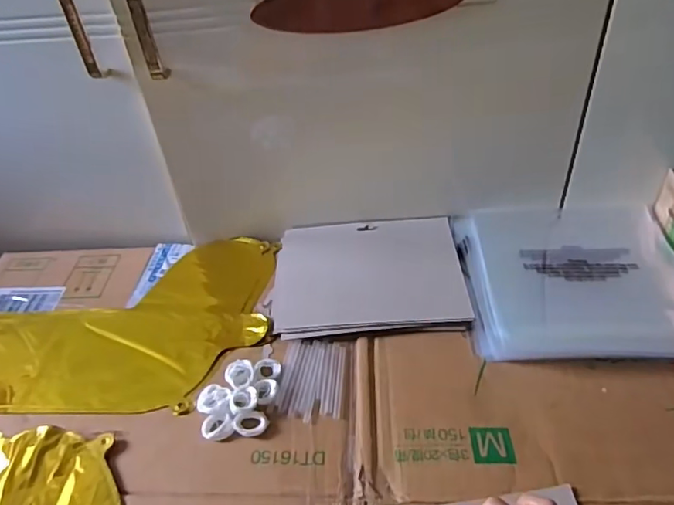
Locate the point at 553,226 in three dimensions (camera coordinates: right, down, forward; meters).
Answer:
(0.265, -0.032, 0.687)

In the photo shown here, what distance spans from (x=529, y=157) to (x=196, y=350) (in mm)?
452

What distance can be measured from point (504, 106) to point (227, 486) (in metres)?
0.54

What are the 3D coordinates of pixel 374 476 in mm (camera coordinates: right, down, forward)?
(31, 184, 454)

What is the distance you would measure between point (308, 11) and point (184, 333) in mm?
346

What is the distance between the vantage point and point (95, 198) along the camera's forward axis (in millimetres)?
1158

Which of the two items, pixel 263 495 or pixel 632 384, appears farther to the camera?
pixel 632 384

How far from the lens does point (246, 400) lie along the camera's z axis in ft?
1.64

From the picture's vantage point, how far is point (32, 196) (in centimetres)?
104.8

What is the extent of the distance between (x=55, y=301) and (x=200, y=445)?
29.2 cm

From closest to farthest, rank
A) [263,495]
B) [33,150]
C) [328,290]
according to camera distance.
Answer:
[263,495]
[328,290]
[33,150]

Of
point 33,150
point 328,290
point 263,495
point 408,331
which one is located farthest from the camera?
point 33,150

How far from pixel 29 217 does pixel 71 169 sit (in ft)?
0.44

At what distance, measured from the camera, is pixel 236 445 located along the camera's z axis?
483 mm

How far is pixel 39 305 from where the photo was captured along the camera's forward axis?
64.2 centimetres

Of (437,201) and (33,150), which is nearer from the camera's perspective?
(437,201)

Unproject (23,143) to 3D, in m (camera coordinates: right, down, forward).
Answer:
(-0.597, -0.208, 1.029)

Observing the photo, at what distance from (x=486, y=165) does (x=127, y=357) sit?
0.48m

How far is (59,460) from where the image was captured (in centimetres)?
47.5

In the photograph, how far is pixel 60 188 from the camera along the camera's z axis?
1.10 meters

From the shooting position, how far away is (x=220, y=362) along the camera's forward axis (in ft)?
1.80

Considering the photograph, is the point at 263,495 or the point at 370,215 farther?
the point at 370,215

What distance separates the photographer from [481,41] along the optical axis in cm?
68.1
